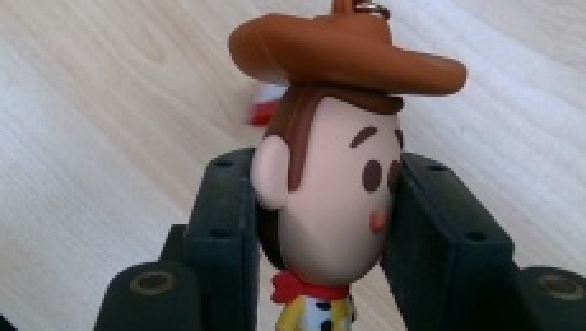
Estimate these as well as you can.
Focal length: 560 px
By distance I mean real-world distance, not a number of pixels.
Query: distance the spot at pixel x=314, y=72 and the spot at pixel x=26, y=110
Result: around 8.0 inches
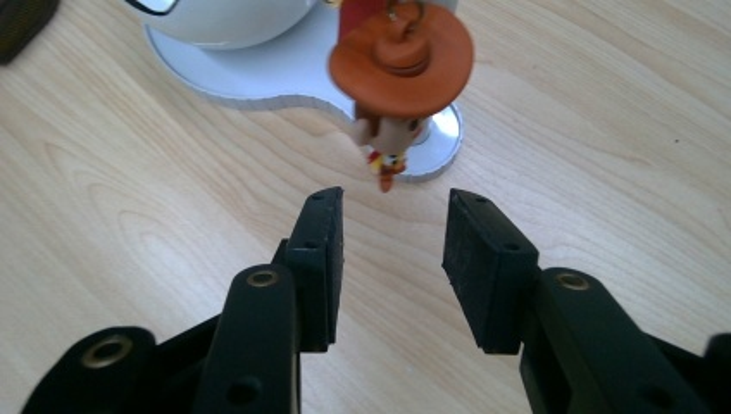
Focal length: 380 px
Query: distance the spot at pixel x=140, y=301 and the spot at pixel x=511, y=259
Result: around 9.0 inches
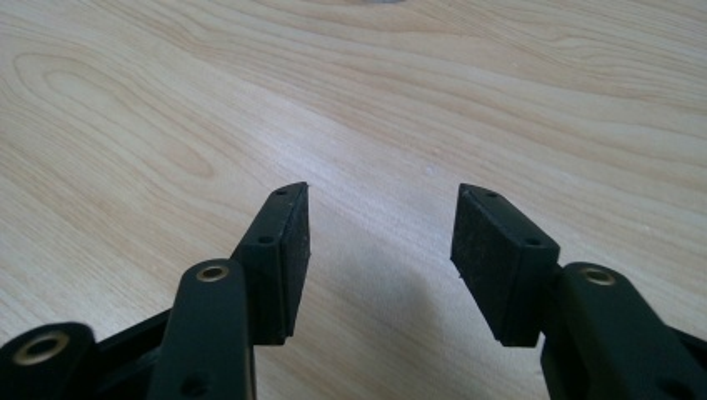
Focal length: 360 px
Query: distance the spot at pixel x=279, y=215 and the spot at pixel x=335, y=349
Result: around 2.2 inches
